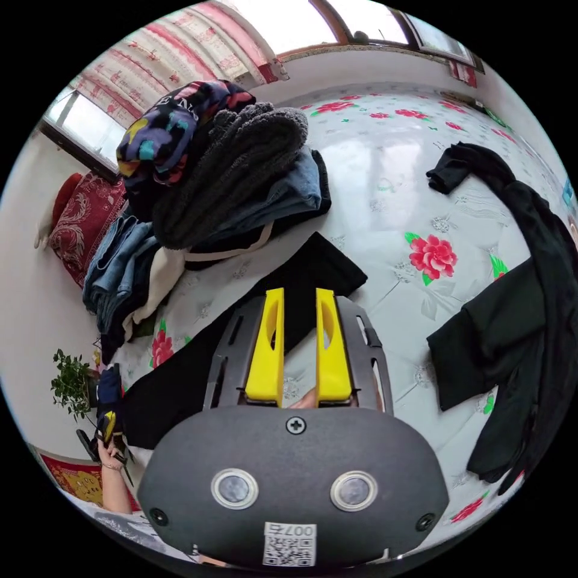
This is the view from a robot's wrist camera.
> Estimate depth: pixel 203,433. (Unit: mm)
40
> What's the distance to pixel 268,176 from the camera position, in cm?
21.6
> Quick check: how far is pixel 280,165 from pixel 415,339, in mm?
305
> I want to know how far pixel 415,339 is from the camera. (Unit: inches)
7.2
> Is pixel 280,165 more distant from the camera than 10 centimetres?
yes
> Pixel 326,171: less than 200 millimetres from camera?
no
